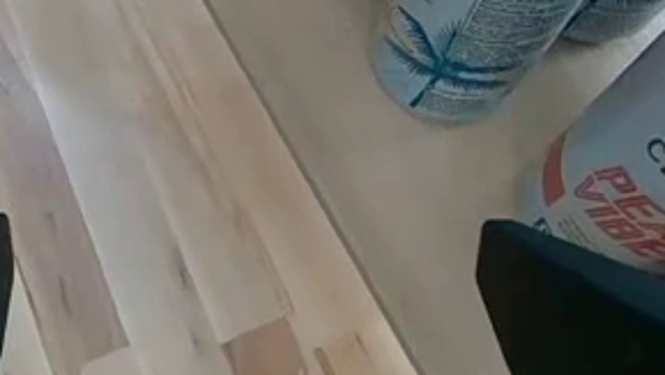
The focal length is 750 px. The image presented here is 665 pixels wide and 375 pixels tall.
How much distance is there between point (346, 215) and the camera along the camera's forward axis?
0.28 meters

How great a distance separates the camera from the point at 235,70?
1.483 ft

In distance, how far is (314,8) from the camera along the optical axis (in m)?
0.30

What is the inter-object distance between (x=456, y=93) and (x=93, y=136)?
246 millimetres

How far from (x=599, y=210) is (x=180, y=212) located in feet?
0.83

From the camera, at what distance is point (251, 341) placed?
1.325 ft

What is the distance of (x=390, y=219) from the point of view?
0.28 m

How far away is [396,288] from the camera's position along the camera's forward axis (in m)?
0.27

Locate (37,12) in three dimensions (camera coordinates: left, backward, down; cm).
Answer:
(18.9, -44.9, -11.2)

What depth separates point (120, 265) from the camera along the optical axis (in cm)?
40.8

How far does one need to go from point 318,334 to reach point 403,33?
0.21m

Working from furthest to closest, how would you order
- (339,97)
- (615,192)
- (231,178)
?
1. (231,178)
2. (339,97)
3. (615,192)

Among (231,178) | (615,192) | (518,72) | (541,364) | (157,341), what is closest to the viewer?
(541,364)

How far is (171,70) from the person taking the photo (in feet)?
1.47

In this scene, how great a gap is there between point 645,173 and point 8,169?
34.4 cm

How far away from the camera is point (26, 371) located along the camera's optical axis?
0.39 metres

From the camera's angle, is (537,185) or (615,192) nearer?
(615,192)

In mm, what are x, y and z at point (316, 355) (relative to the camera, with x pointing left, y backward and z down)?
(11, -406, 87)

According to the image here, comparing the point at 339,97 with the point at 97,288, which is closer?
the point at 339,97

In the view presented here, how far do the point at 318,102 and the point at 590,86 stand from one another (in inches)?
4.02

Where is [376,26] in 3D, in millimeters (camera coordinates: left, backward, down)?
(-16, -286, -61)

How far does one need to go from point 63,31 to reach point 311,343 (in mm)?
243
